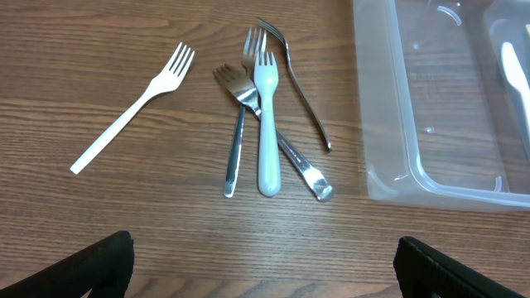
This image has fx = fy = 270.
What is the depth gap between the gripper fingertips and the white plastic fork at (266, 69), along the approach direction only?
approximately 224 millimeters
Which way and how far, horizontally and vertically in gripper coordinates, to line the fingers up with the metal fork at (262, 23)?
left 4 millimeters, up 66 millimeters
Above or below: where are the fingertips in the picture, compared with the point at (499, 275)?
above
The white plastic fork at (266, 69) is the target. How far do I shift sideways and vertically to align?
right 1 millimeter; up 23 millimeters
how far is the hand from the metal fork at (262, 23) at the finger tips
approximately 306 millimeters
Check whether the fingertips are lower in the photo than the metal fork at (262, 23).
yes
